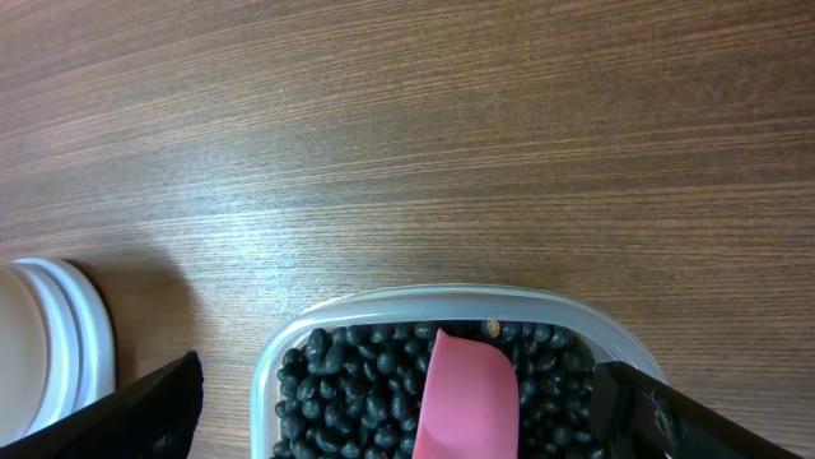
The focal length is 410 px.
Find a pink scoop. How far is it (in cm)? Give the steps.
Location: (467, 418)
Opposite edges: (424, 393), (518, 409)
Size in pixels = sqrt((518 - 424)^2 + (409 - 393)^2) = 95 px
True size: about 3.5 cm
Depth = focal length * true size / size in pixels = 410 * 3.5 / 95 = 15.1 cm
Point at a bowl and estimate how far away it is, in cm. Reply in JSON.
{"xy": [465, 301], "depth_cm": 15.3}
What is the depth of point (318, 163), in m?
0.261
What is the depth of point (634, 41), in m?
0.207
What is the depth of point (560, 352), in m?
0.171
